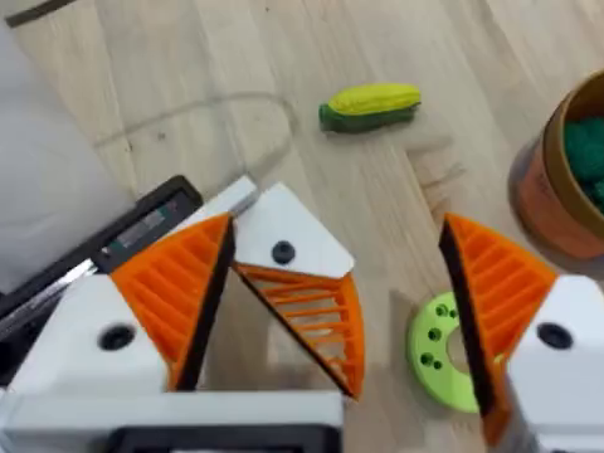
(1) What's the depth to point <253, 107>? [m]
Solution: 0.378
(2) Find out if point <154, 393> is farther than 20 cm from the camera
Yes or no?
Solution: No.
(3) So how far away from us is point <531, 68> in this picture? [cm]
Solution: 38.8
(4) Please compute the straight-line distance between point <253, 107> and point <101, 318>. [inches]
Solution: 11.1
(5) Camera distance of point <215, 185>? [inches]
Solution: 14.1
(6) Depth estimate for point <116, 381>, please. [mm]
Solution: 107
